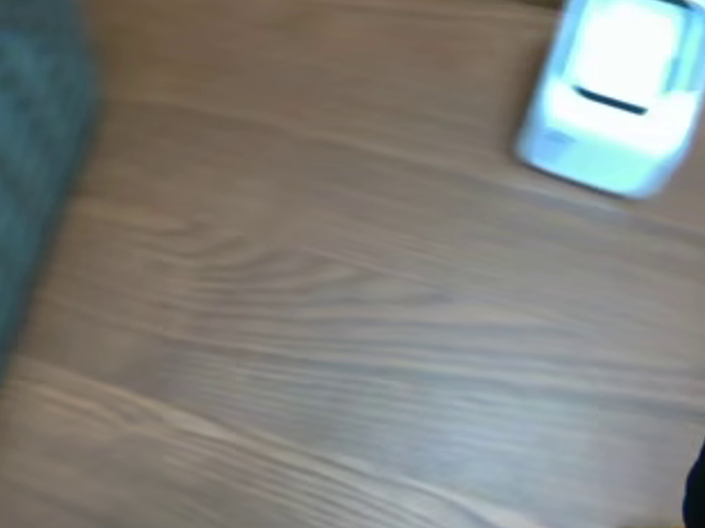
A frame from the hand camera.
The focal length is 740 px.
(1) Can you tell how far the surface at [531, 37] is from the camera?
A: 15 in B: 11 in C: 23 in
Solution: C
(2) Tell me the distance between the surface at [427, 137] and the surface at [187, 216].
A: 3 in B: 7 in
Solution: B
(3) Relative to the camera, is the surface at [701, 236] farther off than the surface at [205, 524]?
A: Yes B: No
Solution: A
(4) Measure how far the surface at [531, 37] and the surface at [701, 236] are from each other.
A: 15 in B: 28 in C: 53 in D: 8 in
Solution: D
